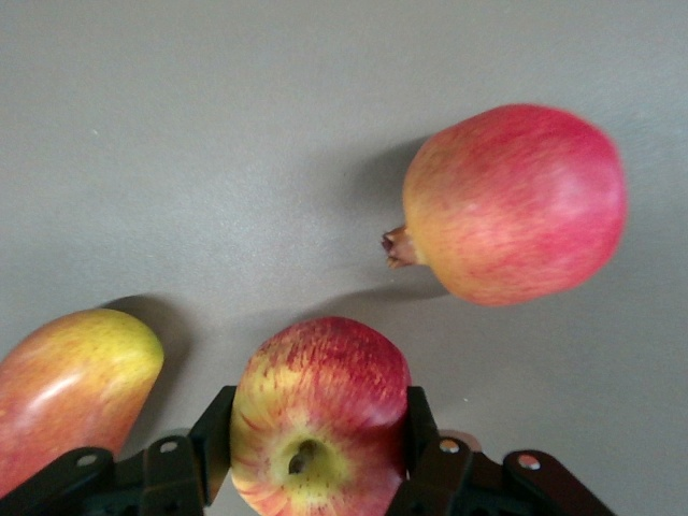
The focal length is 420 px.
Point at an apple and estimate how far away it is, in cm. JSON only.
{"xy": [318, 411], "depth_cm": 12.5}
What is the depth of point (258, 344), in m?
0.21
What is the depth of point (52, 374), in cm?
16.4
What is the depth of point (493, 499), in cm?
10.2
